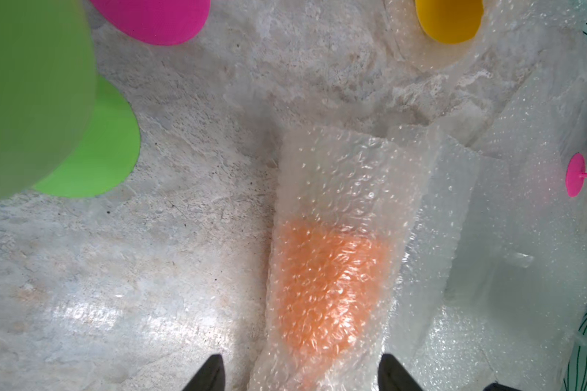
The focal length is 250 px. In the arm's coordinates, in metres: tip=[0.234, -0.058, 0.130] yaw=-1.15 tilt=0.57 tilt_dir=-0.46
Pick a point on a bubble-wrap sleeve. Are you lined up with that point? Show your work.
Bubble-wrap sleeve: pixel (352, 181)
Going straight down, the gripper lands at: (236, 272)
Gap right in the image ~ 0.057 m
Gap up in the image ~ 0.066 m
Image right, in the arm's axes = (cos(yaw), sin(yaw)) = (cos(-1.15), sin(-1.15)) = (0.408, -0.913)
Image up, in the arm's axes = (-sin(yaw), cos(yaw)) = (0.913, 0.408)
Move = gap right * image right + gap up * image up = 0.057 * (0.408, -0.913) + 0.066 * (0.913, 0.408) = (0.084, -0.025) m
Target = tip + move = (0.234, -0.058) + (0.084, -0.025) = (0.318, -0.083) m
Distance to move = sqrt(0.084**2 + (-0.025)**2) = 0.088 m
Lined up (within 0.02 m)? 0.088 >= 0.02, so no
